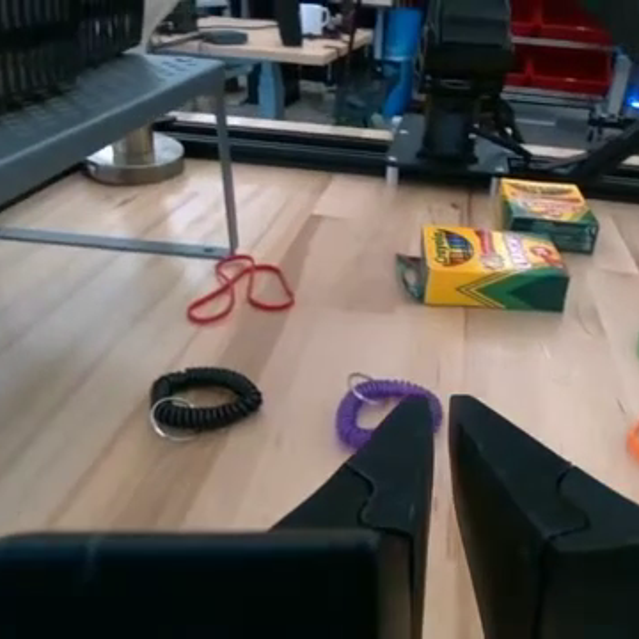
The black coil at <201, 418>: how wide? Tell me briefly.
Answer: The true width of the black coil at <201, 418> is 5.4 cm.
